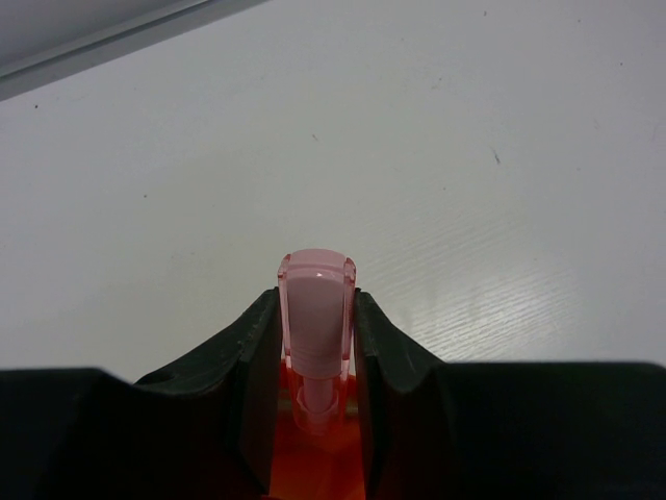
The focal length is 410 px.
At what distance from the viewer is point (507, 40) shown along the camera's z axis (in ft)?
1.058

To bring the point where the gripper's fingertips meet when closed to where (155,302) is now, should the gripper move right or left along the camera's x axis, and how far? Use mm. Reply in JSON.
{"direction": "left", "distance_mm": 117}

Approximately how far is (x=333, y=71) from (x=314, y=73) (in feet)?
0.049

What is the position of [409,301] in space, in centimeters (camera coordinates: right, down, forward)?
(4.7, 3.3, 26.6)

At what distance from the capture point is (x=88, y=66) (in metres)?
0.348

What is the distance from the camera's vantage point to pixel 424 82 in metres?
0.315

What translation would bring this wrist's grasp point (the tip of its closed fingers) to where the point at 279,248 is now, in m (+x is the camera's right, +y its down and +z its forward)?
(-0.033, -0.020, 0.134)

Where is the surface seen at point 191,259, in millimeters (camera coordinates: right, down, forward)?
(-101, 6, 285)

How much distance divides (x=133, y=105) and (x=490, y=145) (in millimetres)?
282

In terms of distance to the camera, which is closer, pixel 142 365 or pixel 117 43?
pixel 142 365

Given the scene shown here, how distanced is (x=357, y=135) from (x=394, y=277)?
0.112m

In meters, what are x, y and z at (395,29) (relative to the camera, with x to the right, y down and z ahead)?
(0.049, -0.182, 0.333)

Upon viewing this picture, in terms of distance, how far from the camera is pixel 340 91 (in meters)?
0.318

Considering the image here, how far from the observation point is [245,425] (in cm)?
8.3

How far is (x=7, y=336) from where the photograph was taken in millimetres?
277

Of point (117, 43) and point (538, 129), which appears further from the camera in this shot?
point (117, 43)

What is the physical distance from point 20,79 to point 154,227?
0.682 ft

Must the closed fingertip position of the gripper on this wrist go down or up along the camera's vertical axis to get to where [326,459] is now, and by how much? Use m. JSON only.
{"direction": "down", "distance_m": 0.089}

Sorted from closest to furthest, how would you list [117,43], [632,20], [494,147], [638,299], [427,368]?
1. [427,368]
2. [638,299]
3. [494,147]
4. [632,20]
5. [117,43]

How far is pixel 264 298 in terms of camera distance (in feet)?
0.449

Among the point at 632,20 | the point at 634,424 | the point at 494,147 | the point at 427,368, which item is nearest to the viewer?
the point at 634,424

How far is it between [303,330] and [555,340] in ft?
0.610

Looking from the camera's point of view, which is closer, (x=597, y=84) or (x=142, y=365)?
(x=142, y=365)

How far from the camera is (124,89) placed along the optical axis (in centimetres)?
33.4

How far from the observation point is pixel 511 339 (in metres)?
0.254

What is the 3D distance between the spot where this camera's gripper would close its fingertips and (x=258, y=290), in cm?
13.4

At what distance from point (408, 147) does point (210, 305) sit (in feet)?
0.590
